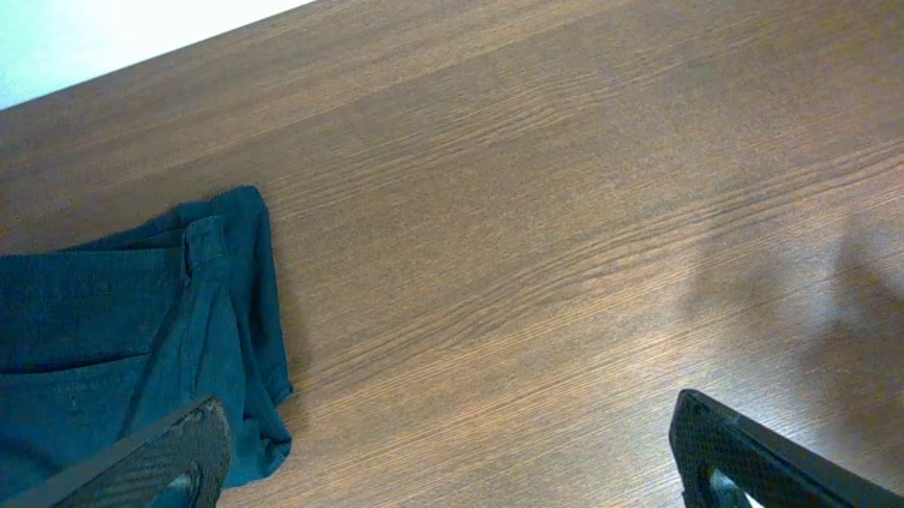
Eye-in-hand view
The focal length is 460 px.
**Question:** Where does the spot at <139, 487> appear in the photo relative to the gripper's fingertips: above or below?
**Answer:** Below.

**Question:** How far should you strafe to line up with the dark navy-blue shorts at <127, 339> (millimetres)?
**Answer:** Left: 274 mm.

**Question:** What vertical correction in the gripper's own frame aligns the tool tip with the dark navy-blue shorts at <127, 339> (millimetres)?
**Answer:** Down: 160 mm.

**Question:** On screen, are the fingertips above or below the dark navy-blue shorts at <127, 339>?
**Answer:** Below.

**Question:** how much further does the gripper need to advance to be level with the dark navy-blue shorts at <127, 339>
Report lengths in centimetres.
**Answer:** 24.1 cm.

